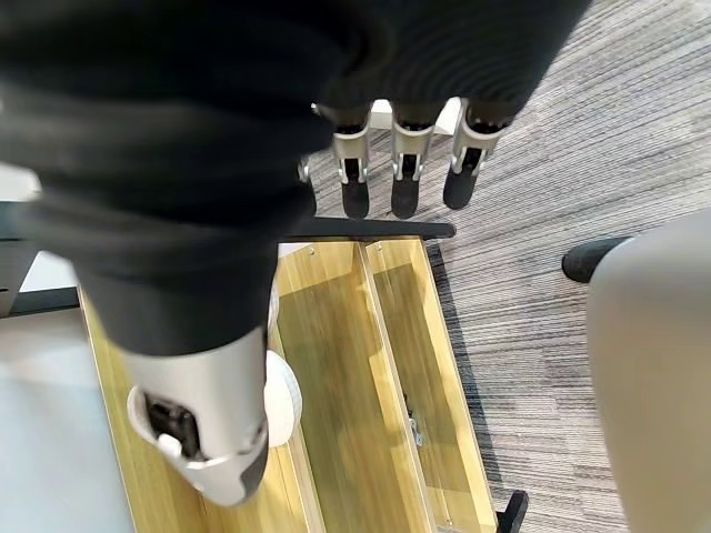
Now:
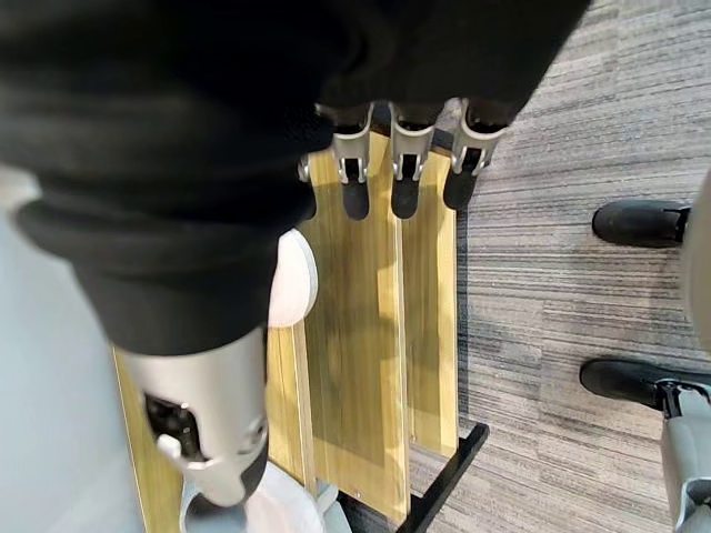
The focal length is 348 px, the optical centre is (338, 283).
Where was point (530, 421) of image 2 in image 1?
[566, 478]
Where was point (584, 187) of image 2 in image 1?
[545, 238]
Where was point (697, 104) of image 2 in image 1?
[622, 149]
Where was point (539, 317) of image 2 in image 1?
[542, 365]
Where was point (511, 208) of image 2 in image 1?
[486, 267]
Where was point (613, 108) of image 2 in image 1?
[550, 167]
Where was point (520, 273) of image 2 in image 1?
[512, 326]
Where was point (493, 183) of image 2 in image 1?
[464, 249]
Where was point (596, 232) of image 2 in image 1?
[568, 276]
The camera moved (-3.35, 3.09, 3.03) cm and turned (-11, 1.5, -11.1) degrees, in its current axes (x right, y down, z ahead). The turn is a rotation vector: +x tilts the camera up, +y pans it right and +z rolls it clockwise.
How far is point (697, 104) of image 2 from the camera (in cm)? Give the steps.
Same point in image 1: (622, 149)
Lens distortion: too large to triangulate
Estimated depth ≈ 45.8 cm
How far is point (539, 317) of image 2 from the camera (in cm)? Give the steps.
Same point in image 1: (542, 365)
Lens distortion: small
With the camera's turn undone = (542, 365) rotated by (11, -1.5, 11.1) degrees = (511, 331)
Shift in x = 511 - 539 = -28 px
Pixels from centre = 511 - 338 = 173 px
Depth = (focal length · move right - pixels from centre · move ahead) / shift = (348 · (-3.35) - 173 · 3.03) / (-28) = (-1165.8 - 524.19) / (-28) = -1689.99 / (-28) = 60.4 cm
